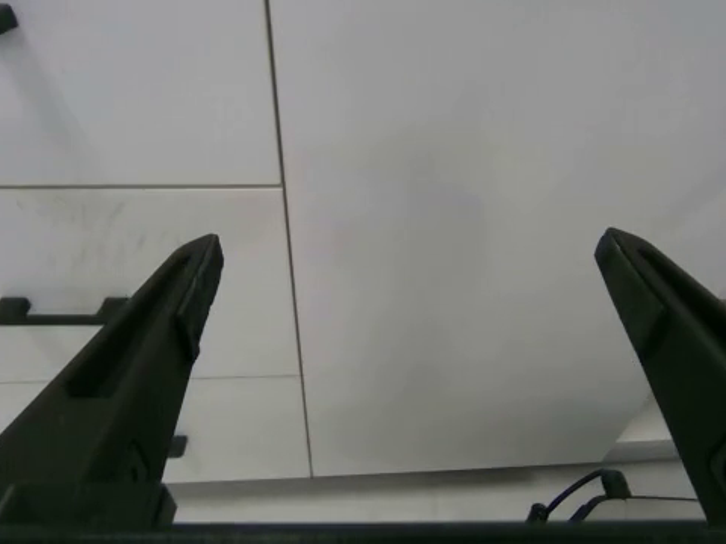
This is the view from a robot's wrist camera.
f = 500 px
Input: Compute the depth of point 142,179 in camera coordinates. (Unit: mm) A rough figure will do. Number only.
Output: 329
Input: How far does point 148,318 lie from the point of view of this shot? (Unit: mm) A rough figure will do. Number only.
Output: 96
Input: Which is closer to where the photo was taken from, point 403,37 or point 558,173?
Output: point 403,37
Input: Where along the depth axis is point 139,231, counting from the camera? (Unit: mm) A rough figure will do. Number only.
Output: 354
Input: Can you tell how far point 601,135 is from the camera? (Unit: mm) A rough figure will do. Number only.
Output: 324
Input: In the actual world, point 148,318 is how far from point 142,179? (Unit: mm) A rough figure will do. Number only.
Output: 264
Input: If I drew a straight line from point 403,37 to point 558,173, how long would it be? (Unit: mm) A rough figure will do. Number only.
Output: 145
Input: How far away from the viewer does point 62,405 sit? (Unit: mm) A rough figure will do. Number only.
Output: 75
